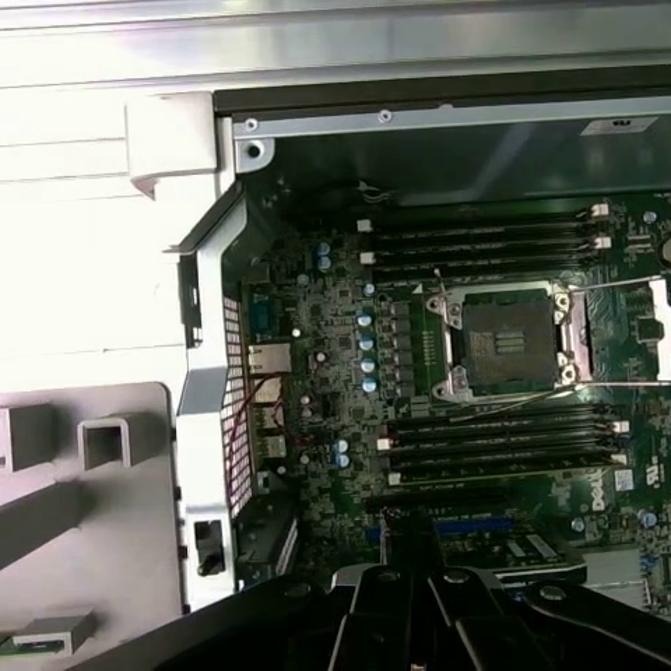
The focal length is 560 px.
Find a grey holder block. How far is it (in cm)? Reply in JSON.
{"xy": [24, 429], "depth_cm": 33.7}
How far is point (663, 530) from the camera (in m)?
0.356
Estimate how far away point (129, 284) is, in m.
0.369
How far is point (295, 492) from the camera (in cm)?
35.0
